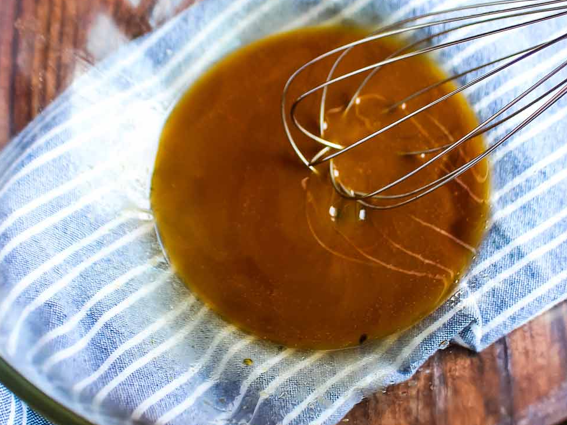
Planning a pinch grasp on the brown dressing: how wide is it? [millimetres] A rough figure will do. Spell it out.

one hundred nineteen millimetres

Can you tell how far the brown dressing is from the camera? [millimetres] A rough figure will do. Spell it out.

five hundred sixty-one millimetres

